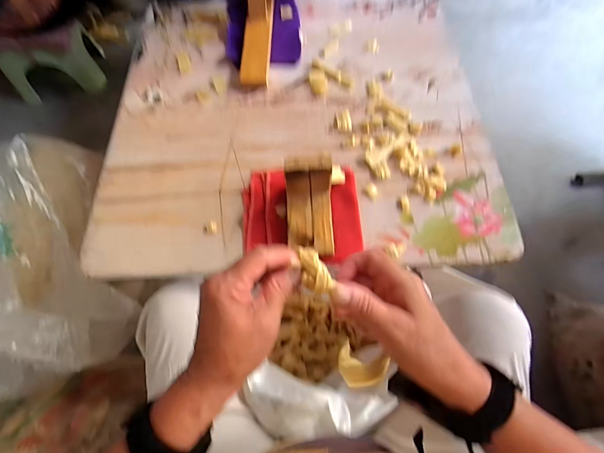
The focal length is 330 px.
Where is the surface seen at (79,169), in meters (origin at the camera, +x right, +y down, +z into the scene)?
(-0.418, -0.106, 0.621)

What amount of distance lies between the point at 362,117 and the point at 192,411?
47.7 cm

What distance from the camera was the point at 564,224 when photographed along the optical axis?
1.01 m

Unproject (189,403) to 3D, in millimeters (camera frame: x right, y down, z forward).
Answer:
(-81, 129, 239)

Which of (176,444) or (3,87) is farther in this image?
(3,87)

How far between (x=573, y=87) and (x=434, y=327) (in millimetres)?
1516

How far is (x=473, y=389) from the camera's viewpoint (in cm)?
24.4

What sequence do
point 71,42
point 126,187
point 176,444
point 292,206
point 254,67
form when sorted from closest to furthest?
point 176,444, point 292,206, point 126,187, point 254,67, point 71,42

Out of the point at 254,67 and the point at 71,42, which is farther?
the point at 71,42

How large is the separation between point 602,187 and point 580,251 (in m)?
0.23

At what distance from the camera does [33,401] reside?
579 mm

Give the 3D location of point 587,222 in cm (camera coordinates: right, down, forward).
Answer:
(85.7, -1.1, 99.0)

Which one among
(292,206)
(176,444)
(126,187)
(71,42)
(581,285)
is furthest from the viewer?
(71,42)

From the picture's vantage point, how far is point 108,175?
513mm

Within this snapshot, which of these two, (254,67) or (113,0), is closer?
(254,67)

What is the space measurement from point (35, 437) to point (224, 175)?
54.3 cm

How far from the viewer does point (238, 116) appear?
0.56 meters

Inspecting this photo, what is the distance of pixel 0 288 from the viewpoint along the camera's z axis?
0.57 metres

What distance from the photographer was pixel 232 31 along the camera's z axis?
0.64m

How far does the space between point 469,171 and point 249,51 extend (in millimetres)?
416

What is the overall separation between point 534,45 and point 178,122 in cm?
146.5

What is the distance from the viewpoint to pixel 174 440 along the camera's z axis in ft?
0.77

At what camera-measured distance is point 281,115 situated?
0.56m
